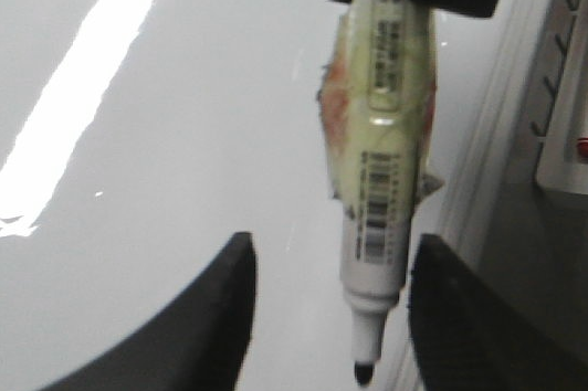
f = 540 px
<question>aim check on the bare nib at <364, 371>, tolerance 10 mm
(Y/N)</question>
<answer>N</answer>
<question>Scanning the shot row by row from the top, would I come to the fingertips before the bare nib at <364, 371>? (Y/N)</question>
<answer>Y</answer>
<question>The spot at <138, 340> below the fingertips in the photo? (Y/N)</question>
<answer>Y</answer>
